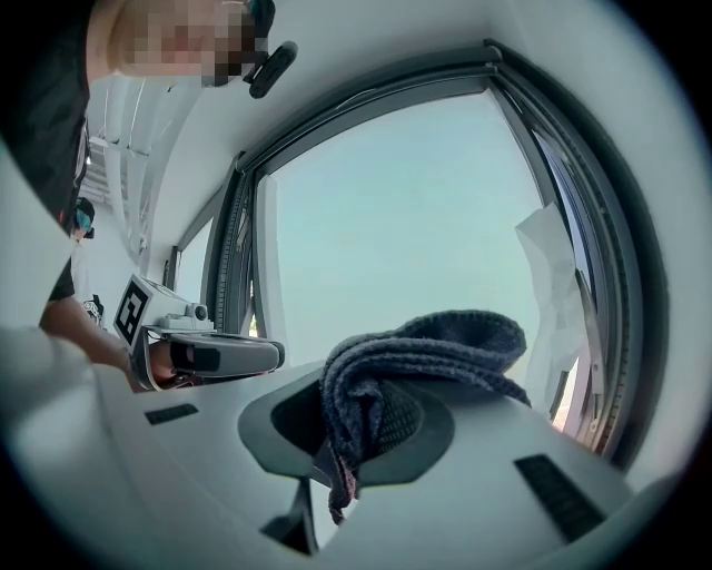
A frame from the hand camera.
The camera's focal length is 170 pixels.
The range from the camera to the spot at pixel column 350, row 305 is 15.5 inches.
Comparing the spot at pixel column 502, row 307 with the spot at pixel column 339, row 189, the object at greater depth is the spot at pixel column 339, row 189.
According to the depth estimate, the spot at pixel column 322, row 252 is 16.9 inches from the camera.
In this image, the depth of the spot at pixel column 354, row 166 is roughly 15.3 inches.
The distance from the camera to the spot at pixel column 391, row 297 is 13.9 inches.
